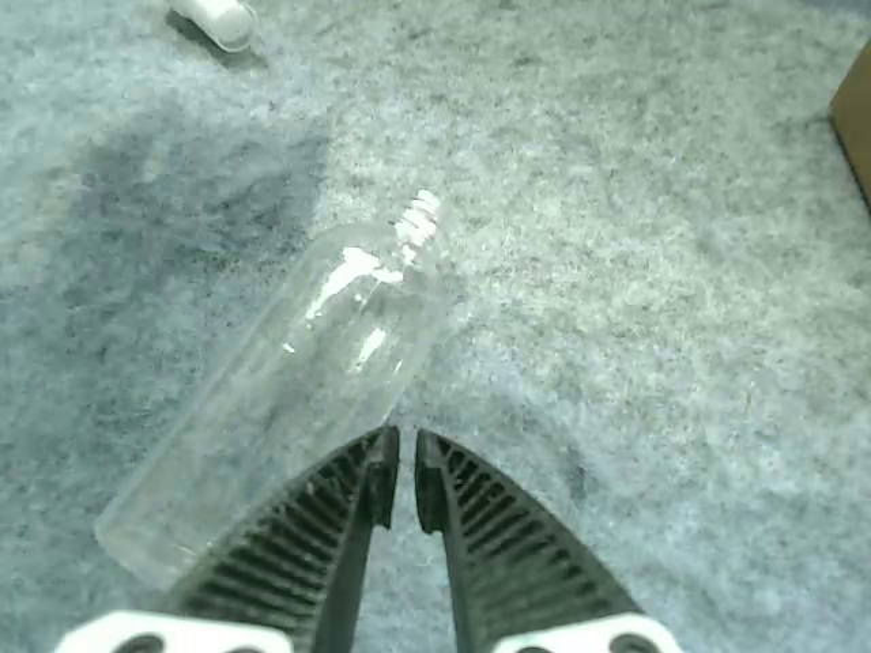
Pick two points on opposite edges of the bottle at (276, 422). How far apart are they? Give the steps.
Actual size ≈ 13.1 cm
Edges: (151, 584), (440, 213)
Size in the image = √((440 - 151)² + (584 - 213)²) = 470 px
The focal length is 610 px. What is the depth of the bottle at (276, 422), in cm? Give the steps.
Depth = focal length × actual size / size in the image = 610 × 13.1 / 470 = 17.0 cm
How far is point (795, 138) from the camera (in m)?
0.20
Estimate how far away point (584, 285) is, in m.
0.18
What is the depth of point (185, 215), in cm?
20.1
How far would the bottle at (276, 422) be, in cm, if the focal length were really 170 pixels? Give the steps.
Depth = focal length × actual size / size in the image = 170 × 13.1 / 470 = 4.7 cm
